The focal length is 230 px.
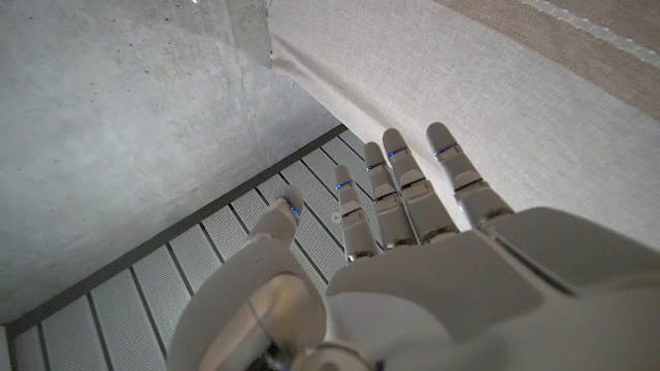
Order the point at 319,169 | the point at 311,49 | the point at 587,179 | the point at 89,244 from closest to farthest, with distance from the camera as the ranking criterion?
1. the point at 587,179
2. the point at 311,49
3. the point at 89,244
4. the point at 319,169

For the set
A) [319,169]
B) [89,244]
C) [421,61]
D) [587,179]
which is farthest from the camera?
[319,169]

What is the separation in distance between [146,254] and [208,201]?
0.43m

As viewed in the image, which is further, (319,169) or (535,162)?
(319,169)

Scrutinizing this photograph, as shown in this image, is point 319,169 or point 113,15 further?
point 319,169

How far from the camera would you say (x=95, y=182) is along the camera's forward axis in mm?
1000

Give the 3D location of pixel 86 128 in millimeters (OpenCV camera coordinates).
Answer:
(-895, -218, 860)

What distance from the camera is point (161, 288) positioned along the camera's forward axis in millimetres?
1294

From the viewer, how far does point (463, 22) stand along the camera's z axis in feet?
1.55

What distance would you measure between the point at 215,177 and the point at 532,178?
4.759 feet

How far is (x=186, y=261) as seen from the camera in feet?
4.48

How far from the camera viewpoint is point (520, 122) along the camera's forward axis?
1.564ft

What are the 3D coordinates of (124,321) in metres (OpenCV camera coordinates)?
(-1.057, 0.627, 1.209)

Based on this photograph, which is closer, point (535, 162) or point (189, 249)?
point (535, 162)

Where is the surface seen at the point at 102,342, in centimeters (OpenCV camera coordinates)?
(-112.0, 70.0, 115.7)

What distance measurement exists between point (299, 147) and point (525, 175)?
1458 mm

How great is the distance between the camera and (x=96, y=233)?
3.746 ft

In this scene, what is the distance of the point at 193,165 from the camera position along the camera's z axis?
1265mm

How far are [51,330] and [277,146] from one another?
1.48 m

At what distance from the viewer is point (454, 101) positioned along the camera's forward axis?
558 millimetres

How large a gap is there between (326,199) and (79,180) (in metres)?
1.23

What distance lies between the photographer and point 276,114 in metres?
1.43

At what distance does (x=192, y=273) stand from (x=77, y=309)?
0.56 m
